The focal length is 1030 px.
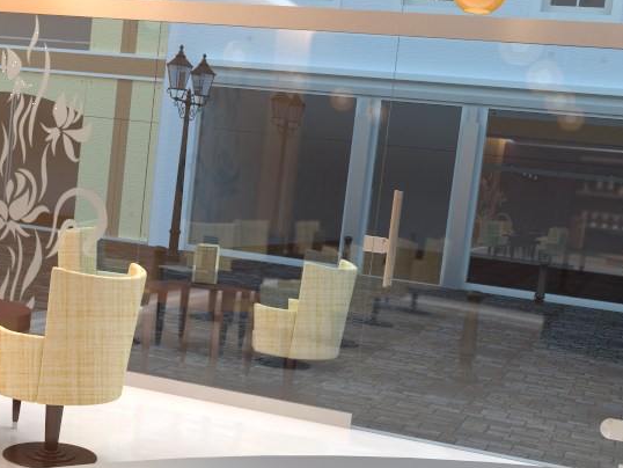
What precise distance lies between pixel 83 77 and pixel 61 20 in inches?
17.1

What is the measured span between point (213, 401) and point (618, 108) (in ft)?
10.3

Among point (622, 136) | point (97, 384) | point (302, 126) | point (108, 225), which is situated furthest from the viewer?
point (108, 225)

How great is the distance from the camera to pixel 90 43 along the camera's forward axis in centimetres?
712

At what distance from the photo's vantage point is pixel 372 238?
21.4ft

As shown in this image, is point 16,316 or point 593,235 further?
point 593,235

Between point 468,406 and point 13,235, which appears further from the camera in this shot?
point 13,235

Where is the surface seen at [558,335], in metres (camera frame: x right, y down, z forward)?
(1.48, 0.61, 6.20)

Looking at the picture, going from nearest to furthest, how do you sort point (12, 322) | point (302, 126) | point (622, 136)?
1. point (12, 322)
2. point (622, 136)
3. point (302, 126)

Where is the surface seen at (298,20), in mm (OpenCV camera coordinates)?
(-89, -1361, 6655)

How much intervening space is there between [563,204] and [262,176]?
1910 mm

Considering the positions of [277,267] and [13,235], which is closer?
[277,267]

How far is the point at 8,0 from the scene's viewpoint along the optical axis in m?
7.30

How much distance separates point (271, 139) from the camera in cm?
673

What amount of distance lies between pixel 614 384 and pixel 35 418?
3405mm

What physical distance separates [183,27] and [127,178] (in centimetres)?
109

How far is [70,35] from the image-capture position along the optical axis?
23.5 feet

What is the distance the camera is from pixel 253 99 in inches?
266

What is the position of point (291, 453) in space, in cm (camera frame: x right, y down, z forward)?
(-12, 125, 580)

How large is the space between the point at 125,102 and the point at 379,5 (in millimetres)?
1848

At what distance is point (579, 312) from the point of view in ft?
20.2

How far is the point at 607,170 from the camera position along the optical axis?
240 inches

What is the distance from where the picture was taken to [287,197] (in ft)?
22.0
